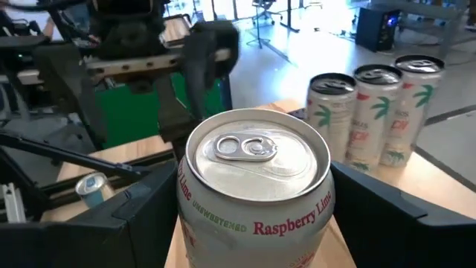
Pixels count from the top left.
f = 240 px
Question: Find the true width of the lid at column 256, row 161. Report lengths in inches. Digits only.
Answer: 1.7

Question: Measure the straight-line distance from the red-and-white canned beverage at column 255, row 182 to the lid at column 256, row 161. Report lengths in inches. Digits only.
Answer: 0.3

